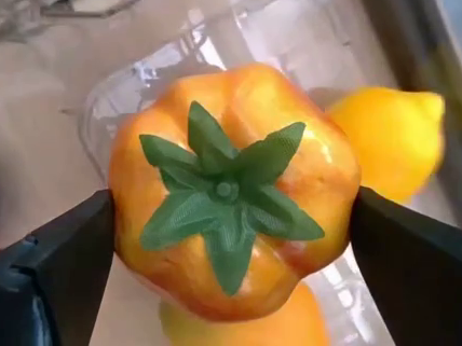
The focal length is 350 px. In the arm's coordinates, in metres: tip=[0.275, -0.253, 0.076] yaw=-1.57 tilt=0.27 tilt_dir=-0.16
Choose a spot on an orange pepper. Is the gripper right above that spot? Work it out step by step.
Orange pepper: pixel (233, 206)
Going straight down, the gripper lands at: (231, 211)
Offset right in the picture: about -0.002 m
Offset up in the picture: about 0.005 m
Picture right, in the arm's axes = (cos(yaw), sin(yaw)) = (cos(-1.57), sin(-1.57)) = (0.001, -1.000)
Picture up, in the arm's axes = (-sin(yaw), cos(yaw)) = (1.000, 0.001)
Move = offset right * picture right + offset up * picture up = -0.002 * (0.001, -1.000) + 0.005 * (1.000, 0.001) = (0.005, 0.002) m
Goal = tip + move = (0.275, -0.253) + (0.005, 0.002) = (0.280, -0.251) m
Length of the move = sqrt(0.005^2 + 0.002^2) = 0.005 m
Lined up (within 0.02 m)? 0.005 < 0.02, so yes
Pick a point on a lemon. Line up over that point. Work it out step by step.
Lemon: pixel (390, 141)
Going straight down, the gripper lands at: (231, 211)
Offset right in the picture: about 0.072 m
Offset up in the picture: about 0.020 m
Picture right, in the arm's axes = (cos(yaw), sin(yaw)) = (cos(-1.57), sin(-1.57)) = (0.001, -1.000)
Picture up, in the arm's axes = (-sin(yaw), cos(yaw)) = (1.000, 0.001)
Move = offset right * picture right + offset up * picture up = 0.072 * (0.001, -1.000) + 0.020 * (1.000, 0.001) = (0.020, -0.072) m
Goal = tip + move = (0.275, -0.253) + (0.020, -0.072) = (0.295, -0.325) m
Length of the move = sqrt(0.020^2 + (-0.072)^2) = 0.075 m
Already lined up (within 0.02 m)? 0.075 >= 0.02, so no
